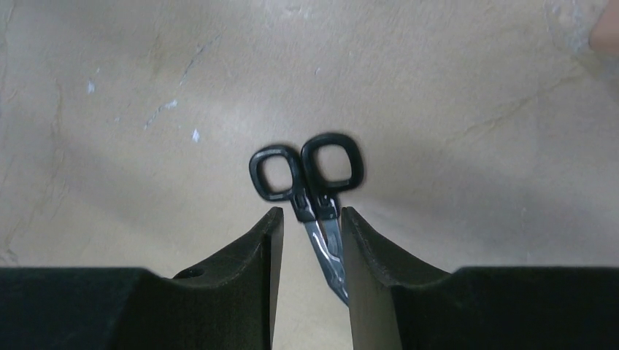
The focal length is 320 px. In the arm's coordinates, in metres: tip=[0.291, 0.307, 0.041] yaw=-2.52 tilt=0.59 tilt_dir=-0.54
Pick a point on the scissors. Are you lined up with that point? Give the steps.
Scissors: at (312, 192)
Going straight down, the gripper lands at: (325, 191)
Offset right in the picture ≈ -0.006 m
Offset up in the picture ≈ -0.002 m
Picture right, in the arm's axes = (cos(yaw), sin(yaw)) = (cos(-2.52), sin(-2.52)) = (-0.813, -0.582)
Picture up, in the arm's axes = (-sin(yaw), cos(yaw)) = (0.582, -0.813)
Move = offset right × picture right + offset up × picture up = -0.006 × (-0.813, -0.582) + (-0.002) × (0.582, -0.813) = (0.004, 0.005) m
New position = tip + move = (0.291, 0.307) + (0.004, 0.005) = (0.295, 0.312) m
Length of the move = √(0.004² + 0.005²) = 0.006 m
Lined up (within 0.02 m)? 0.006 < 0.02, so yes
